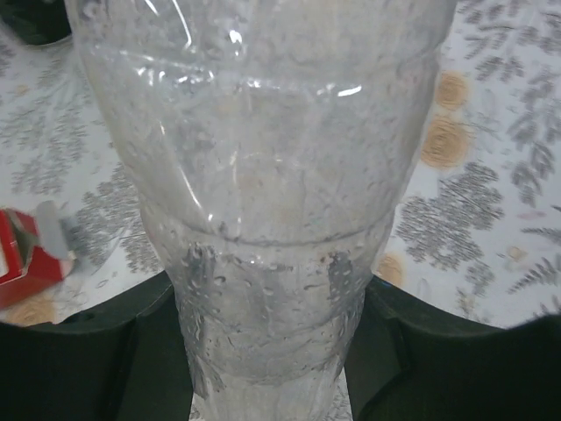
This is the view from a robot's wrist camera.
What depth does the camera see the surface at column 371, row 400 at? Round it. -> Roughly 4 inches from the viewpoint.
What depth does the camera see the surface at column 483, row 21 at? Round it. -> Roughly 10 inches from the viewpoint.
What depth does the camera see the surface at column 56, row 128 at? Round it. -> Roughly 11 inches from the viewpoint.
